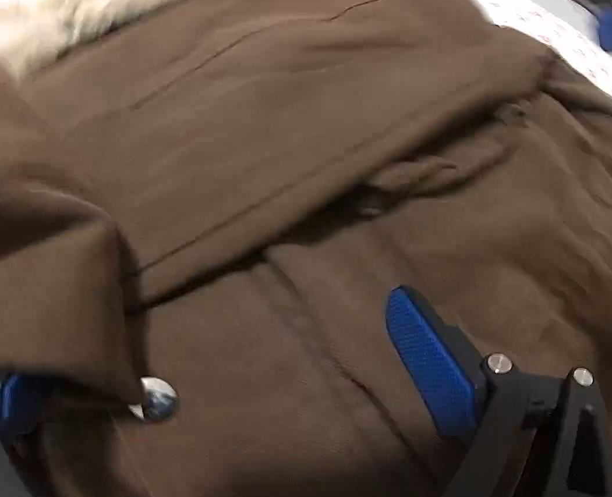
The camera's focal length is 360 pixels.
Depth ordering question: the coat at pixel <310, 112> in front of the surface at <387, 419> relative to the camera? Nope.
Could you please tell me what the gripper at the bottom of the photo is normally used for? It is normally used for grasping and holding things.
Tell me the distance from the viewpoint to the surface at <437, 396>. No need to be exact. 3 inches.
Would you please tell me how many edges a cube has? Twelve edges
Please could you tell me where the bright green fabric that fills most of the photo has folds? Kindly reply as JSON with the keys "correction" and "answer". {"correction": "The fabric filling most of the photo is brown, not bright green.", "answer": "It has folds across the upper part and at the left side."}
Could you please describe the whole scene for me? A brown garment that looks like a coat fills most of the view, with folds and seams visible across it. A gripper with blue pads reaches in from the bottom, and a shiny round item sits near its left side. Something fluffy and cream-coloured is at the top left, and a pale patterned surface shows at the top right.
